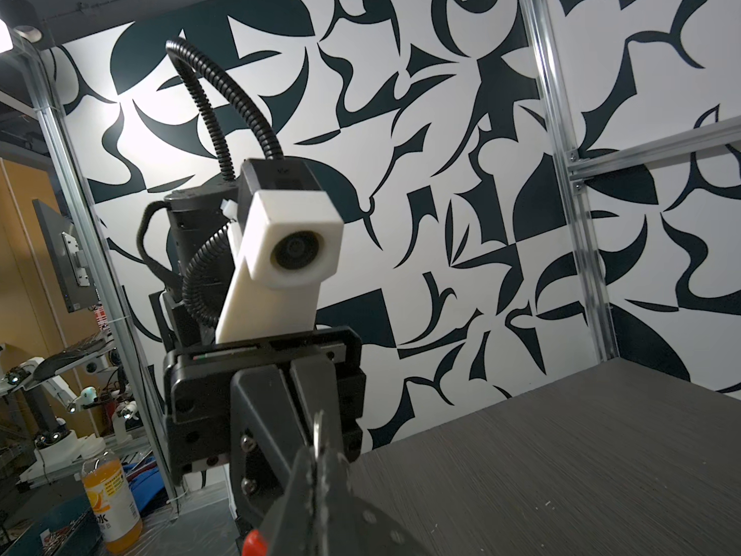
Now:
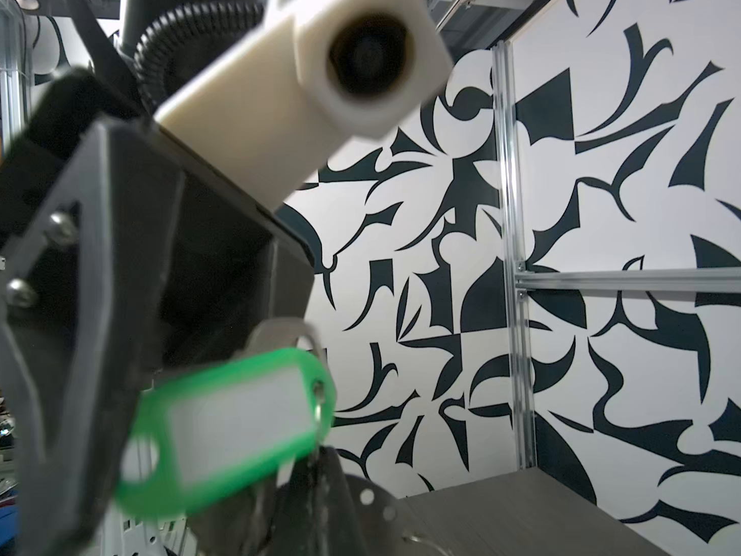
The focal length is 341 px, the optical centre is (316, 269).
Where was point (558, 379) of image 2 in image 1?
[632, 264]
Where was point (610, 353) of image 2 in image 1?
[689, 223]
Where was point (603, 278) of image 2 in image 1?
[672, 143]
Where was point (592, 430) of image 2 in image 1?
[677, 308]
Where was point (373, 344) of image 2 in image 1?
[426, 273]
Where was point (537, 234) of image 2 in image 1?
[587, 115]
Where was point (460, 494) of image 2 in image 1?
[540, 396]
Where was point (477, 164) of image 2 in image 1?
[506, 57]
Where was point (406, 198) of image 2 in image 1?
[433, 118]
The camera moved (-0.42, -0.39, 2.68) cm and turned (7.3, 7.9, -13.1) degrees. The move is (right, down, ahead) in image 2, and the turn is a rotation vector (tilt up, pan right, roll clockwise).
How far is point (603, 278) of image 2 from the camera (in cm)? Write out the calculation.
In image 1: (672, 143)
Lens distortion: small, but non-square pixels can throw off triangulation
Depth ~ 62.0 cm
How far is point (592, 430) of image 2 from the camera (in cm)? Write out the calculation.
In image 1: (677, 308)
Lens distortion: small, but non-square pixels can throw off triangulation
Depth ~ 67.5 cm
